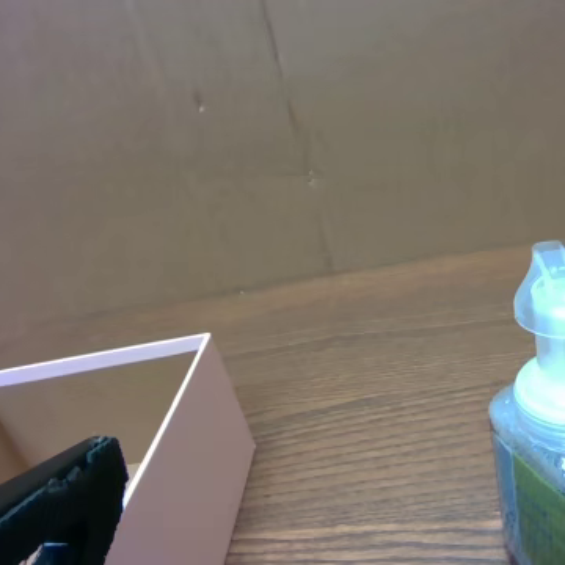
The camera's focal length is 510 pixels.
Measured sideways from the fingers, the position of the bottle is 7.7 cm to the right.
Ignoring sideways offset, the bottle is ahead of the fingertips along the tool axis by 8.6 cm.
